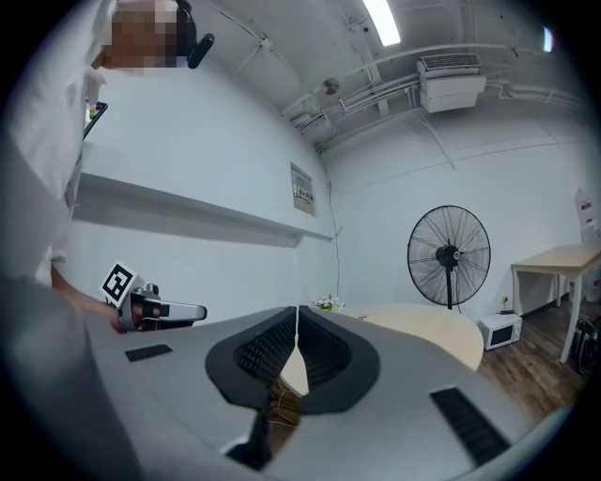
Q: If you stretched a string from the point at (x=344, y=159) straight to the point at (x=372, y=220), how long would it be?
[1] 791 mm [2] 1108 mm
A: [2]
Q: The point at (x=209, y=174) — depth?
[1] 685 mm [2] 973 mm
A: [1]
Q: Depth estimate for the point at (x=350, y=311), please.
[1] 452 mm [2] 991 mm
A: [2]
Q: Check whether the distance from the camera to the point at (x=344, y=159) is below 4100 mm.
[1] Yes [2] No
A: [1]
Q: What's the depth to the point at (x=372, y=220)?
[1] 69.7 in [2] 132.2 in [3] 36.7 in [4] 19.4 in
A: [1]
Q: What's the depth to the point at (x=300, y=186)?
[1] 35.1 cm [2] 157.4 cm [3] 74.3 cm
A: [2]
